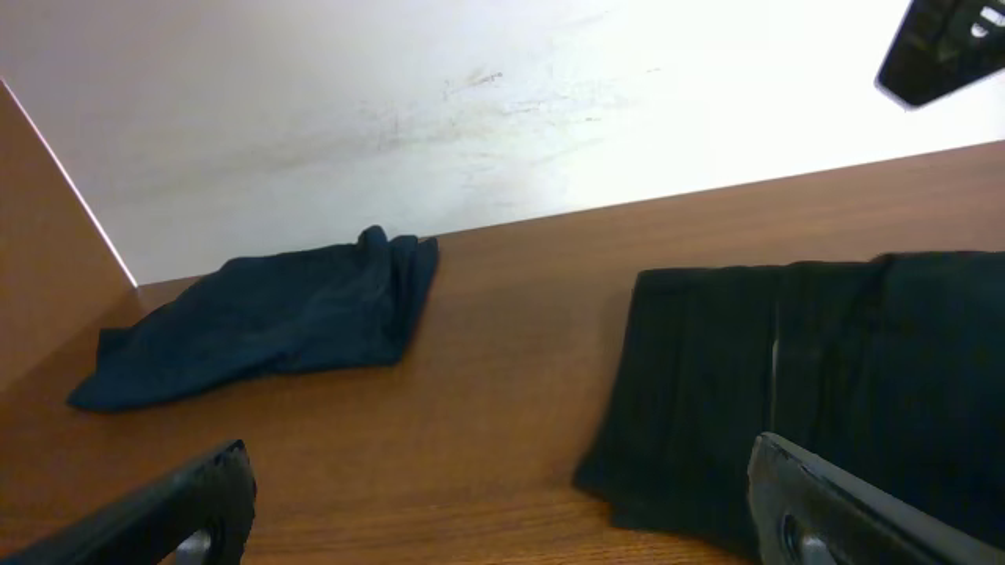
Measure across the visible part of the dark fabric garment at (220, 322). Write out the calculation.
True span ≈ 32.1 cm
Opposite edges: (100, 343), (429, 287)
Span in pixels = √((429 − 100)² + (343 − 287)²) = 334 px
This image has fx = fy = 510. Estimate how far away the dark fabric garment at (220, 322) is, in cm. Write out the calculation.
Distance from the camera = focal length × true span / span in pixels = 510 × 32.1 / 334 = 49.0 cm
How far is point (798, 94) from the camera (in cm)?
55.2
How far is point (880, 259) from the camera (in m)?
0.41
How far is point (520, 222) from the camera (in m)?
0.63
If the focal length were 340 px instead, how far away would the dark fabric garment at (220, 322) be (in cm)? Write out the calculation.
Distance from the camera = focal length × true span / span in pixels = 340 × 32.1 / 334 = 32.7 cm
